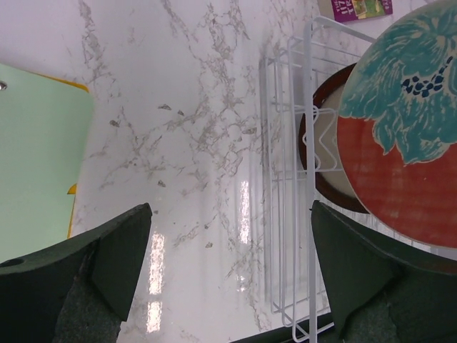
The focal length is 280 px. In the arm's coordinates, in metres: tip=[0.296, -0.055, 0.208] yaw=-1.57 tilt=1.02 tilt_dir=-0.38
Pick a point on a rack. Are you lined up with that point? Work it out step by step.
Rack: pixel (298, 278)
Where the gripper would land, going straight down: (140, 194)
Error right in the image ≈ 0.259 m
Error up in the image ≈ -0.144 m
Image right, in the arm's axes = (cos(yaw), sin(yaw)) = (cos(-1.57), sin(-1.57)) = (0.001, -1.000)
Image up, in the arm's axes = (-sin(yaw), cos(yaw)) = (1.000, 0.001)
Move = error right × image right + error up × image up = 0.259 × (0.001, -1.000) + (-0.144) × (1.000, 0.001) = (-0.144, -0.259) m
Target = tip + move = (0.296, -0.055) + (-0.144, -0.259) = (0.152, -0.314) m
Length of the move = √((-0.144)² + (-0.259)²) = 0.296 m
Lined up (within 0.02 m)? 0.296 ≥ 0.02, so no
